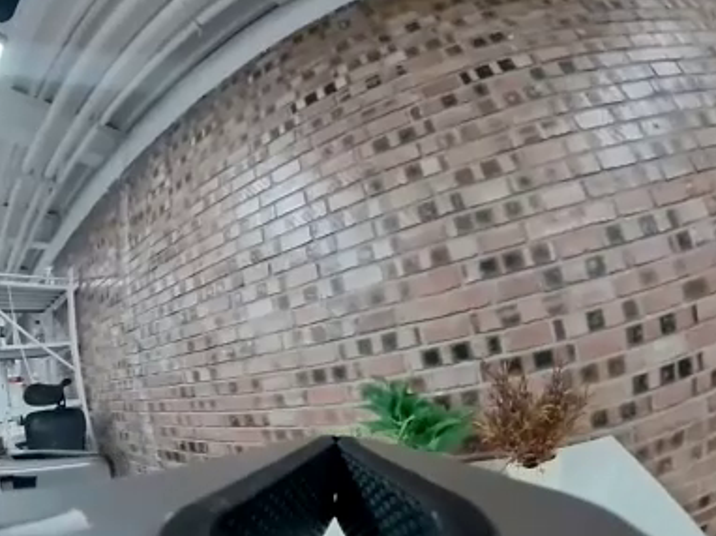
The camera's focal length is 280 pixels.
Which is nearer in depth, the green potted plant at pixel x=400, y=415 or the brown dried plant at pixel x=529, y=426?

The brown dried plant

